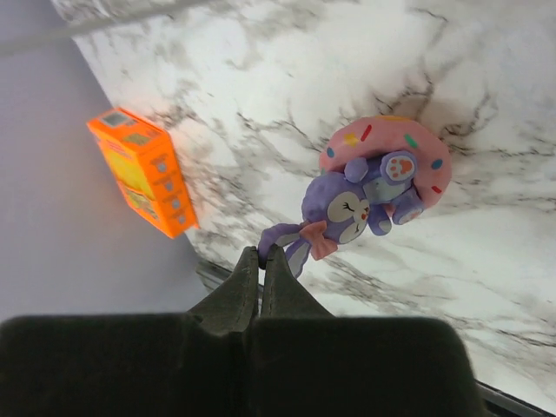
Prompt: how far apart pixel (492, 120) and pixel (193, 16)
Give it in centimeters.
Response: Roughly 19.8 cm.

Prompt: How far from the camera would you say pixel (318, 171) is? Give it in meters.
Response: It's about 0.238 m away.

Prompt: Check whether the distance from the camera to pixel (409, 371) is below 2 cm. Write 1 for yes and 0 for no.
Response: 0

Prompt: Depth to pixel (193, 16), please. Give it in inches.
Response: It's about 9.2 in away.

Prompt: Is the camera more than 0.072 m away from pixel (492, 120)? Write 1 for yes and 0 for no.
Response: 1

